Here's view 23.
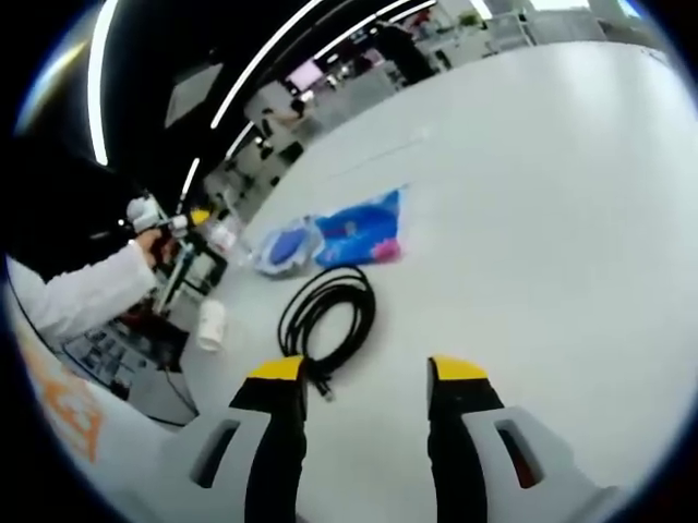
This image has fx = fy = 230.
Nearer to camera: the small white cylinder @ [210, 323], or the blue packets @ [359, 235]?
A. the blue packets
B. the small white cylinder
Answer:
A
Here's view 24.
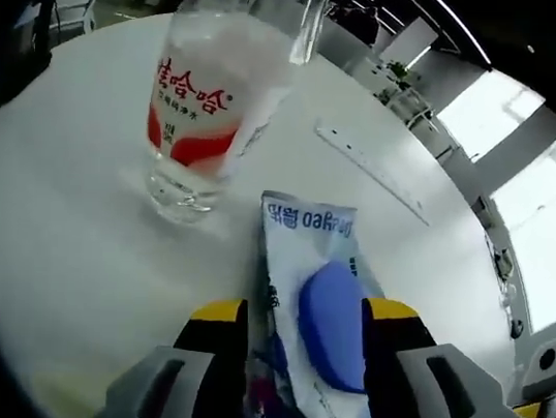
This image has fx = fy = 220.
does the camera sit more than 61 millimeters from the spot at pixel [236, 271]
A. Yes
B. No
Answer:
A
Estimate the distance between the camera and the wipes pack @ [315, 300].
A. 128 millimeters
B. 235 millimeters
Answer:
A
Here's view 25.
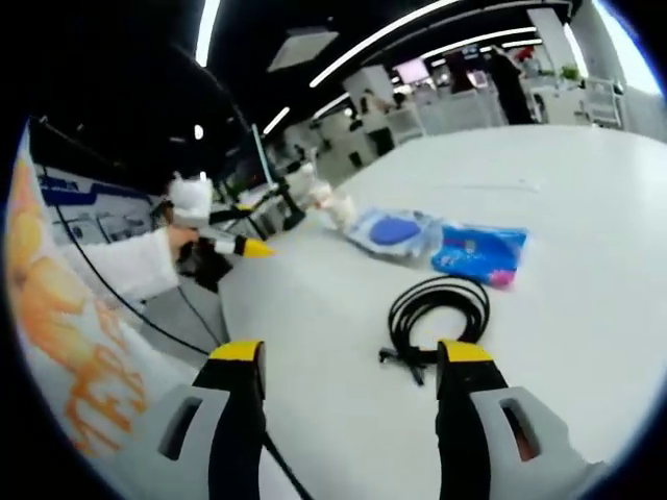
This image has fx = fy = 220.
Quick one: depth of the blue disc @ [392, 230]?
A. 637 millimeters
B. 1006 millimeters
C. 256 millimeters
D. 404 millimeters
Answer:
D
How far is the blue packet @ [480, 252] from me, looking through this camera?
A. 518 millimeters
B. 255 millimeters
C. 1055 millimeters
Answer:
B
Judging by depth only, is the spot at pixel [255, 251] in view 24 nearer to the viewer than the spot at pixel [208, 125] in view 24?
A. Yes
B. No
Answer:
B
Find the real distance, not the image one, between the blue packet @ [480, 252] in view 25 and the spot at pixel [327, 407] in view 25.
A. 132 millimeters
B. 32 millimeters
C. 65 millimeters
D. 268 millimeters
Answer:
D
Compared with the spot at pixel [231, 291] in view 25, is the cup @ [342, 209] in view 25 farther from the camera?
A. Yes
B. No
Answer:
B
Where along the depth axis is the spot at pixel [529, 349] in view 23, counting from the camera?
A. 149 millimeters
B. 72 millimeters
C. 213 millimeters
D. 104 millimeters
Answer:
D
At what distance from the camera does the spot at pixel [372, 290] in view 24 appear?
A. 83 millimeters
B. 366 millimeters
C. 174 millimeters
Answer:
C
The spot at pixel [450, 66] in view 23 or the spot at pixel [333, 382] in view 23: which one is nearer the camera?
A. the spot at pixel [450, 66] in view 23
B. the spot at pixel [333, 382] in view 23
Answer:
B
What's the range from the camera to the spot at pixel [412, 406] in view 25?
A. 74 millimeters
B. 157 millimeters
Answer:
B
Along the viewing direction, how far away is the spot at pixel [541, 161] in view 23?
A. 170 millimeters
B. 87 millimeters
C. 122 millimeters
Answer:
A
